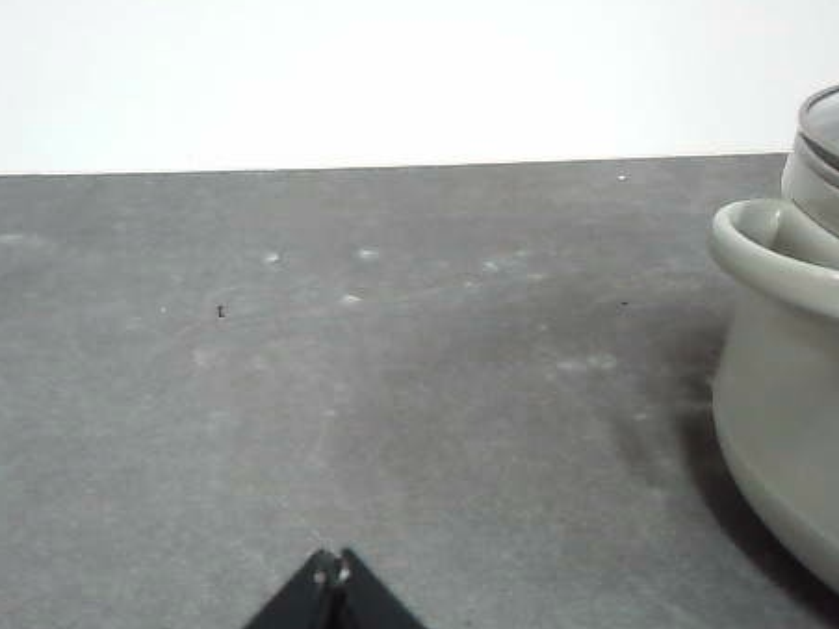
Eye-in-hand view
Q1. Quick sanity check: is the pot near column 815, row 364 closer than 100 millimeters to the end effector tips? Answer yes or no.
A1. No.

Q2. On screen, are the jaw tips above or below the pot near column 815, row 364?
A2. Below.

